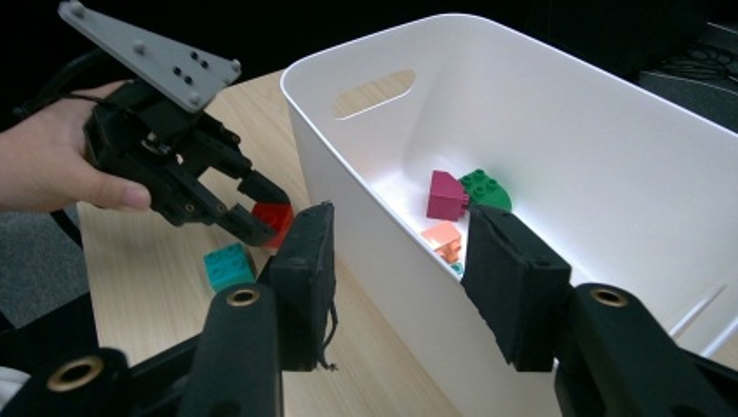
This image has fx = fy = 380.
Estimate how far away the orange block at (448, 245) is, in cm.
30.0
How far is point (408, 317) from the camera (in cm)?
22.8
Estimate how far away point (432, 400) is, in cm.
25.2
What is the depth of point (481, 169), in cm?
36.6
